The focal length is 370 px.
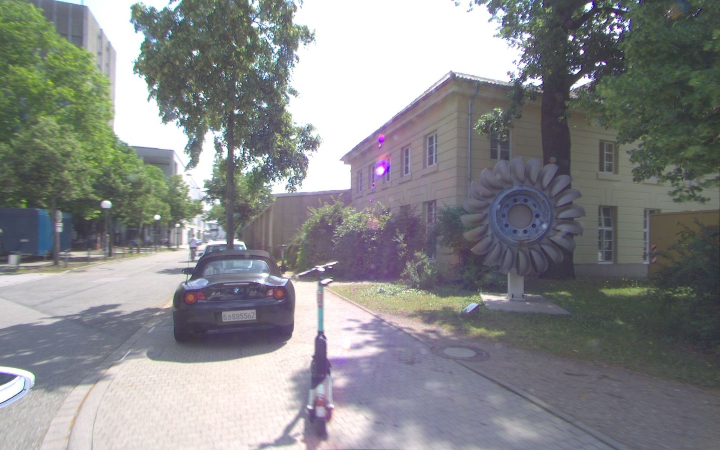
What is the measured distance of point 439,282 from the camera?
1176cm

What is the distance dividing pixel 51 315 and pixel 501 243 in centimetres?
961

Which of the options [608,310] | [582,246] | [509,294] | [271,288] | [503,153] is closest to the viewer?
[271,288]

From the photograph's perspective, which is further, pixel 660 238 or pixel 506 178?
pixel 660 238

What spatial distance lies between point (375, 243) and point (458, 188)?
411cm

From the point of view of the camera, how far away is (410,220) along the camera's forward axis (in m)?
16.0

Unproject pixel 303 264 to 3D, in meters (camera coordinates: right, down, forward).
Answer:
(-2.49, 1.36, 16.02)

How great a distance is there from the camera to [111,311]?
7.93m

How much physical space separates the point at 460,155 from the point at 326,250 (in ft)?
22.3

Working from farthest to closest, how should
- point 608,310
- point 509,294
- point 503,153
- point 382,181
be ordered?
point 382,181 > point 503,153 > point 509,294 > point 608,310

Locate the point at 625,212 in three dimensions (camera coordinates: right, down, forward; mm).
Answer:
(13378, -923, 18590)

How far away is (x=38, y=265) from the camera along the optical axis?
19.2 metres

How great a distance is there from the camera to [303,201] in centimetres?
2783

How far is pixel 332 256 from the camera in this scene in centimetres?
1458

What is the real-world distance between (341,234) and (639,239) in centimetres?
1577

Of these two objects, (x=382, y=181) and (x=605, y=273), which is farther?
(x=382, y=181)

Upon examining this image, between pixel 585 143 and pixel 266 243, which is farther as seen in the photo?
pixel 266 243

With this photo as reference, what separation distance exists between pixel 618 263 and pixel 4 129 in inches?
1470

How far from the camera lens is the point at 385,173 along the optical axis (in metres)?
23.1

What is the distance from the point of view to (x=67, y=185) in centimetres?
1904

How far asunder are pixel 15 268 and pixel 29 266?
50.6 inches

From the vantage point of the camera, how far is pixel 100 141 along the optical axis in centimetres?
2751

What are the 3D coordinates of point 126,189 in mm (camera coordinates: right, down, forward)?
(-16919, -2913, 26658)
